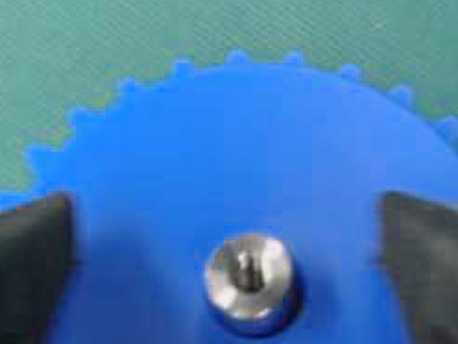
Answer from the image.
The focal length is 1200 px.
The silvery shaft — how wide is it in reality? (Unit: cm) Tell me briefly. The span of the silvery shaft from edge to edge is 1.1 cm.
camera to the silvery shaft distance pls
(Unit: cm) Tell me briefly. From the viewpoint of this photo, the silvery shaft is 15.0 cm away.
